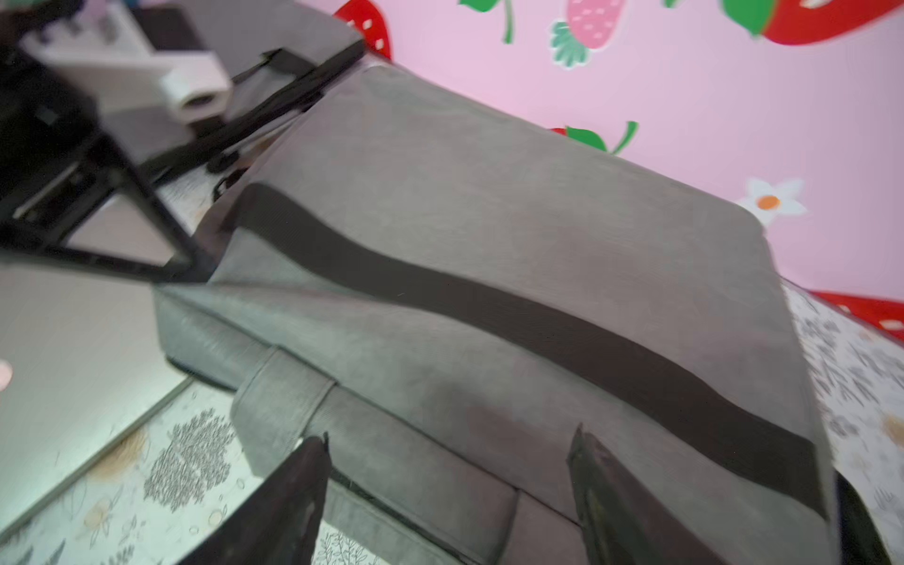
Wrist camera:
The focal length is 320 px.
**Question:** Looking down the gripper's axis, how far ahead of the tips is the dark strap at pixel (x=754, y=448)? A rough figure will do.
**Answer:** 6 cm.

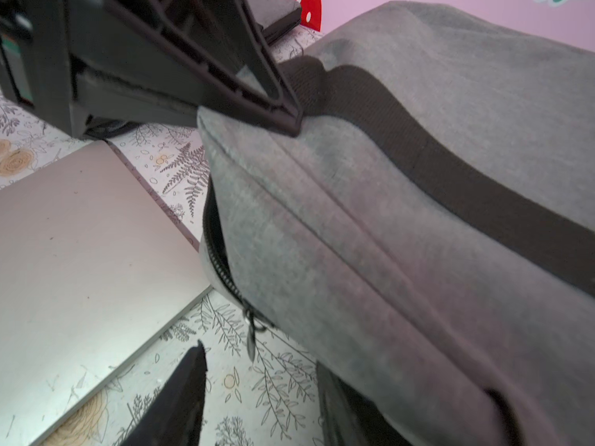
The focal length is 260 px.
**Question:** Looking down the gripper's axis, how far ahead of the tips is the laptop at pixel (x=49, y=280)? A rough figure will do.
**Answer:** 10 cm.

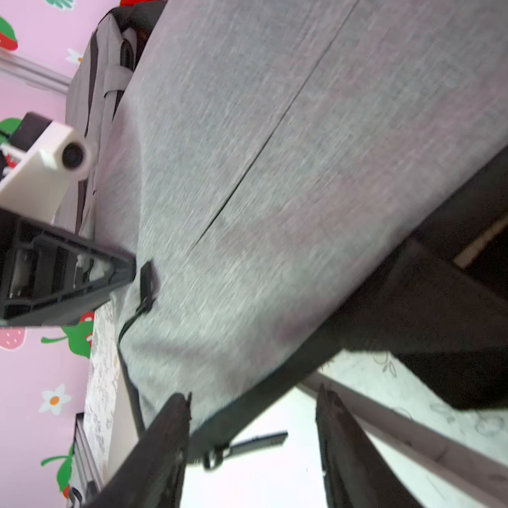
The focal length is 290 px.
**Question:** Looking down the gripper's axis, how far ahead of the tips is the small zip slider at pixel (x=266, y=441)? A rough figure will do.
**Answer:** 4 cm.

